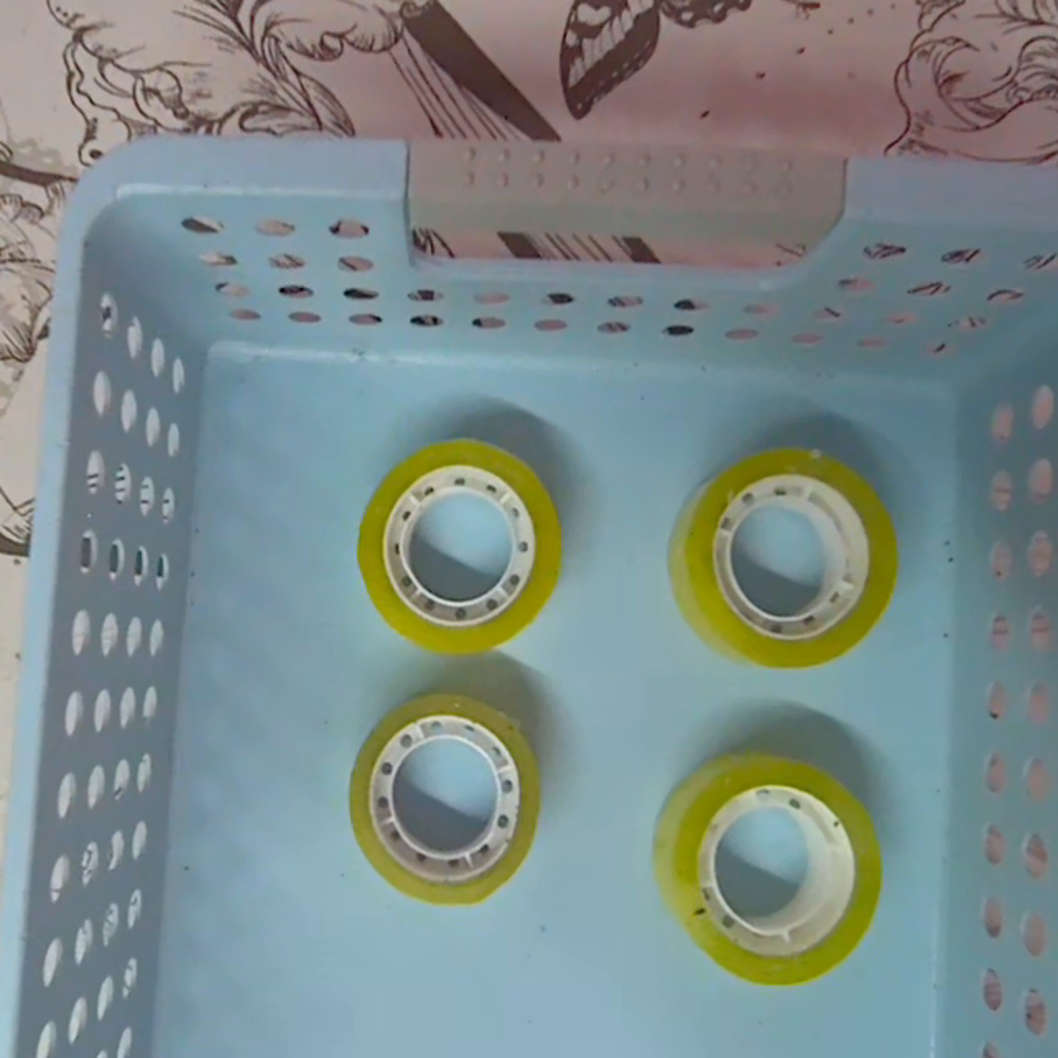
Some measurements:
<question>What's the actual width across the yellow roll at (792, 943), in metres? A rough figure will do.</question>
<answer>roughly 0.05 m</answer>
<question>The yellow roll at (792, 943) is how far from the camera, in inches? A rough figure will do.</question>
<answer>roughly 10 in</answer>
